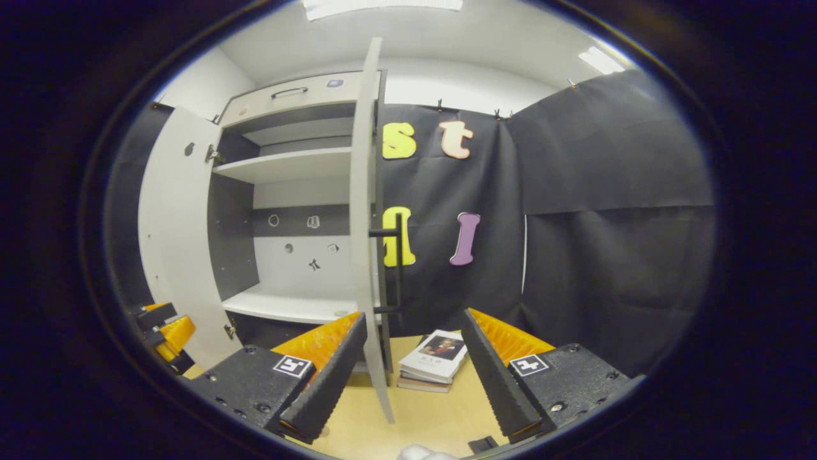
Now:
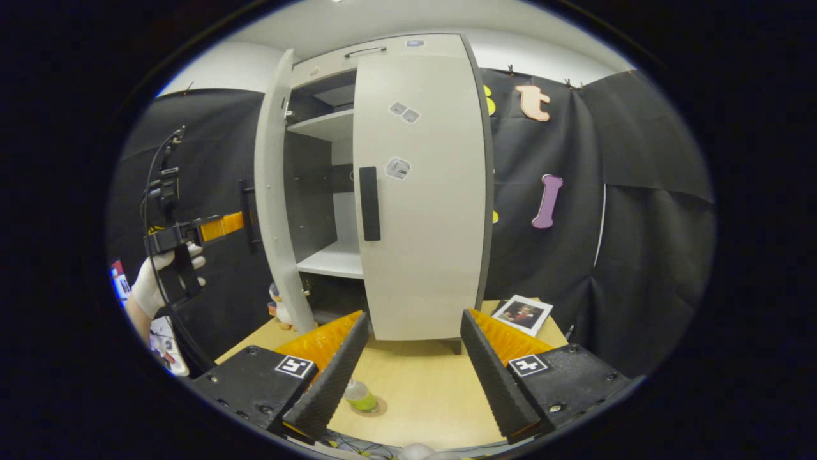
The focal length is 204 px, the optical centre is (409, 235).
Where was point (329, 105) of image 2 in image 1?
[256, 145]
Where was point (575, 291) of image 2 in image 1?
[508, 318]
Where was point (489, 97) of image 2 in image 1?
[410, 137]
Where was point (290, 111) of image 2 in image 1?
[217, 152]
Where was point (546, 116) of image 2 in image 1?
[466, 153]
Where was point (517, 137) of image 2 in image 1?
[435, 176]
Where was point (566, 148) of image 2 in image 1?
[485, 184]
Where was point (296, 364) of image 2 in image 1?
on the gripper
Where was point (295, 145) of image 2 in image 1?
[218, 187]
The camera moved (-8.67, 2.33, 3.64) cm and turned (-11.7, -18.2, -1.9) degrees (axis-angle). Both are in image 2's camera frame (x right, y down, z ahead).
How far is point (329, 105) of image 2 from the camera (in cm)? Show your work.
In image 1: (256, 145)
Lens distortion: too large to triangulate
Depth ≈ 57.8 cm
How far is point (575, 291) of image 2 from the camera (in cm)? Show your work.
In image 1: (508, 318)
Lens distortion: too large to triangulate
Depth ≈ 85.7 cm
